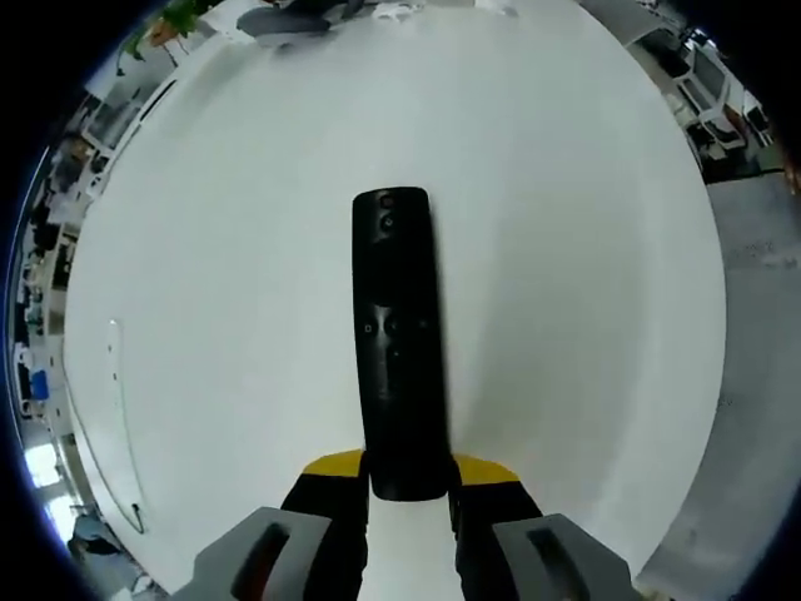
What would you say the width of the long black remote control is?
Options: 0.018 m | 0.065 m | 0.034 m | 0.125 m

0.034 m

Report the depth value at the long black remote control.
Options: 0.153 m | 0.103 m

0.103 m

